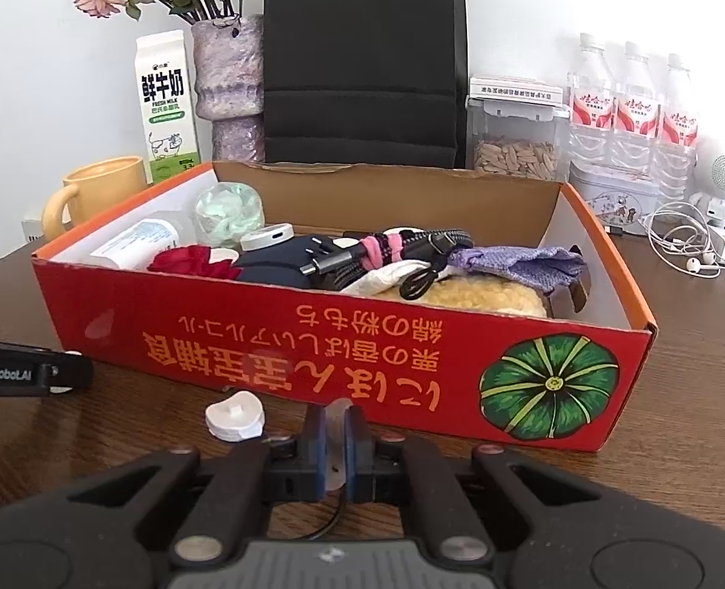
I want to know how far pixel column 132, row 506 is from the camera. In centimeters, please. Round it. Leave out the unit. 6
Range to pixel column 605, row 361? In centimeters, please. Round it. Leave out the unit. 16
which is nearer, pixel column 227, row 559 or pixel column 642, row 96 pixel column 227, row 559
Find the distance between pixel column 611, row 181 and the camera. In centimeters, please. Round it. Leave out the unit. 43
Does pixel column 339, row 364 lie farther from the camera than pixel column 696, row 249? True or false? False
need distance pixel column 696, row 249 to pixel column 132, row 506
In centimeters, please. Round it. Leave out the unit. 54
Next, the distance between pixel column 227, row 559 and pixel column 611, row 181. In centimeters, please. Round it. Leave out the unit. 51
